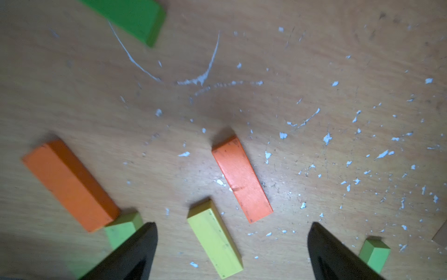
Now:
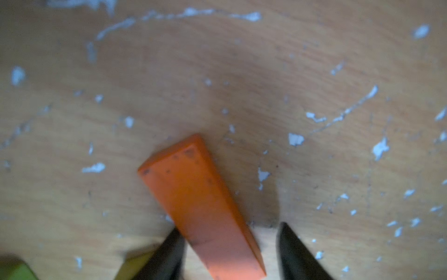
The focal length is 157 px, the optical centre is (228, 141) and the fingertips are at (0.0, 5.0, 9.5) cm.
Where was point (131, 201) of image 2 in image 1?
[200, 172]
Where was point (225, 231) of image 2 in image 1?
[250, 182]
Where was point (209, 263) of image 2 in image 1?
[242, 202]
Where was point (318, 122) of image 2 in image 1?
[293, 126]
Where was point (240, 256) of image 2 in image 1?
[258, 198]
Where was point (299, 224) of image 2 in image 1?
[290, 184]
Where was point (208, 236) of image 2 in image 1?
[242, 185]
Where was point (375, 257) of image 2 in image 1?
[338, 206]
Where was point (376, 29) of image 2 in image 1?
[314, 84]
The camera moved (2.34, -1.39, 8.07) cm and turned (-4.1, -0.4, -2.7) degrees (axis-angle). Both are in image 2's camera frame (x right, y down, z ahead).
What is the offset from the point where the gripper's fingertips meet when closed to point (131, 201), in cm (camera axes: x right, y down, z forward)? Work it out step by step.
Match in image 1: (200, 172)
Lens distortion: small
Corrected for the turn = (200, 172) rotated by (4.1, 0.4, 2.7) degrees = (200, 159)
Disparity in x = 200 - 131 = 69 px
Pixels from centre = 200 - 228 = -28 px
Depth = (focal length · move right - pixels from centre · move ahead) / disparity = (157 · 2.34 - (-28) · 8.07) / 69 = (367.38 - (-225.96)) / 69 = 593.34 / 69 = 8.6 cm
Right of the camera ≈ -5.4 cm
Down from the camera ≈ 3.1 cm
Offset = (right, down, depth) - fingertips = (-5.4, 3.1, 8.6) - (0.0, 5.0, 9.5) = (-5.4, -1.9, -0.9) cm
Would closing now pinch that exact spot? no
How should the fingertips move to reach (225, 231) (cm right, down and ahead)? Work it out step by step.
Match in image 1: (250, 182)
Lens distortion: small
Corrected for the turn = (250, 182) rotated by (4.1, 0.4, 2.7) degrees = (249, 171)
Disparity in y = 171 - 231 = -60 px
Pixels from centre = 171 - 141 = 30 px
Depth = (focal length · move down - pixels from centre · move ahead) / disparity = (157 · (-1.39) - 30 · 8.07) / (-60) = (-218.23 - 242.1) / (-60) = -460.33 / (-60) = 7.7 cm
Right of the camera ≈ -0.2 cm
Down from the camera ≈ 4.1 cm
Offset = (right, down, depth) - fingertips = (-0.2, 4.1, 7.7) - (0.0, 5.0, 9.5) = (-0.2, -0.9, -1.8) cm
Would closing now pinch that exact spot? maybe
